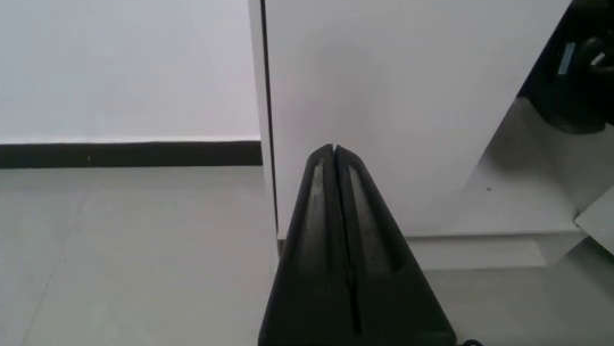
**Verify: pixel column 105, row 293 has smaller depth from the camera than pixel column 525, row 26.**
nope

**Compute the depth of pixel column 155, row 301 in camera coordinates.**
~53.0 centimeters

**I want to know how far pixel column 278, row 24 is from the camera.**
~24.8 centimeters

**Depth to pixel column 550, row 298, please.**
~56.5 centimeters

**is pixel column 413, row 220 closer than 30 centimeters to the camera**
nope

